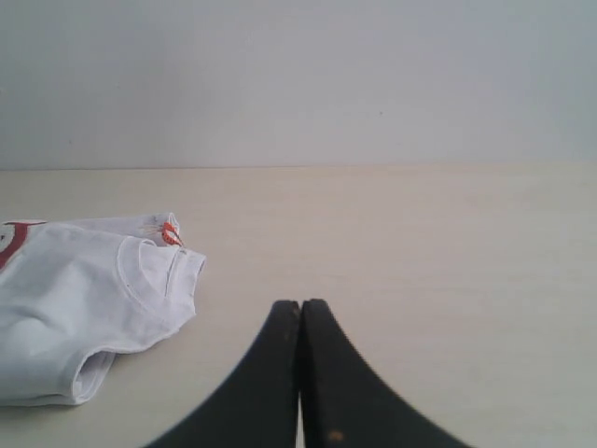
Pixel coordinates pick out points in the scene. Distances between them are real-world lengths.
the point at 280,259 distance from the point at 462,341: 19cm
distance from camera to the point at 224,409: 7cm
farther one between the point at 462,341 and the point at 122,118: The point at 122,118
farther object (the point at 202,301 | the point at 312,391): The point at 202,301
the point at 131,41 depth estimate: 63cm
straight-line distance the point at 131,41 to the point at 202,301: 39cm
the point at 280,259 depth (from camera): 49cm
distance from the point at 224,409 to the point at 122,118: 68cm
